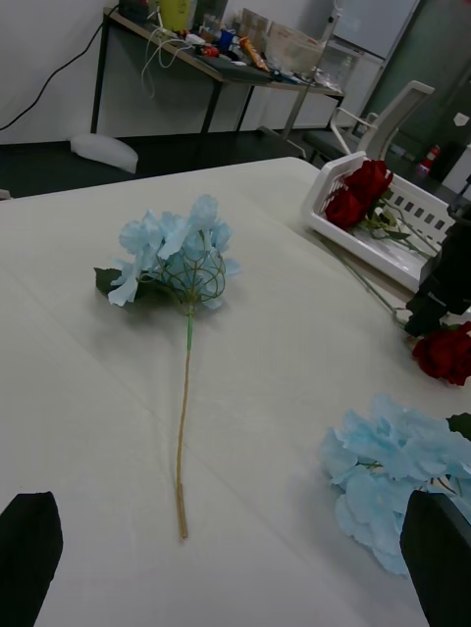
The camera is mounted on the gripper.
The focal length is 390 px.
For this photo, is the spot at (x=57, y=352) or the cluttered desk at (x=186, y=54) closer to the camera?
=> The spot at (x=57, y=352).
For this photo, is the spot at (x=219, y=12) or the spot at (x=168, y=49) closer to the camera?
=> The spot at (x=168, y=49).
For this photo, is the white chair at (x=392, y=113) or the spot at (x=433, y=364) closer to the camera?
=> The spot at (x=433, y=364).
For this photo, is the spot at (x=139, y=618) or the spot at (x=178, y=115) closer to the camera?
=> The spot at (x=139, y=618).
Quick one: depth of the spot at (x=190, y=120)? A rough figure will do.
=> Around 2.9 m.
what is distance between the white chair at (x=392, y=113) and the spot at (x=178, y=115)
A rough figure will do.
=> Around 1.5 m.
